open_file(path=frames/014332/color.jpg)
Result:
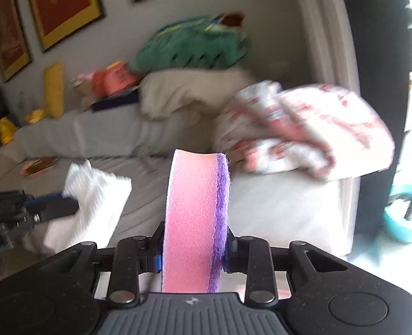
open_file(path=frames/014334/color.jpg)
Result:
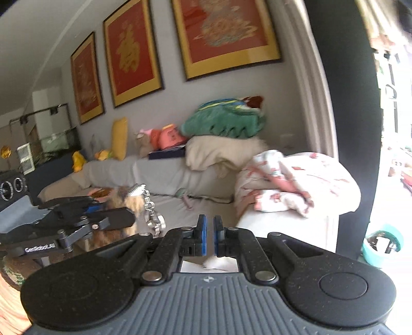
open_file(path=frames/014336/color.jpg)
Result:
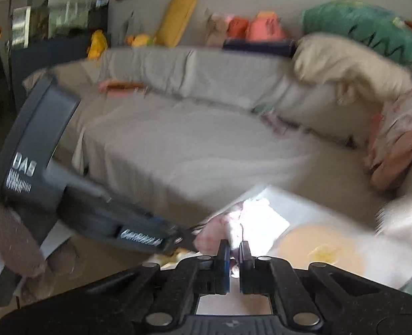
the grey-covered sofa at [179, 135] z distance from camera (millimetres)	802
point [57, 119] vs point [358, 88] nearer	point [57, 119]
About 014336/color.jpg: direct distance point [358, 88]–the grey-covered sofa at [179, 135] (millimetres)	638
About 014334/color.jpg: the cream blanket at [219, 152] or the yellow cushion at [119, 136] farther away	yellow cushion
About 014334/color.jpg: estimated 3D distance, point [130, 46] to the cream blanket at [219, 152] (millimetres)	1358
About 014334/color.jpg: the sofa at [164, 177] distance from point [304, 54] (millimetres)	1186
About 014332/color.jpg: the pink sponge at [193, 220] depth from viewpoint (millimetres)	94
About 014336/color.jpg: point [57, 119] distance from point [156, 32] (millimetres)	1685
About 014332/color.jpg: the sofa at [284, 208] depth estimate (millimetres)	419
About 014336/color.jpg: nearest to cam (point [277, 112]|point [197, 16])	point [277, 112]
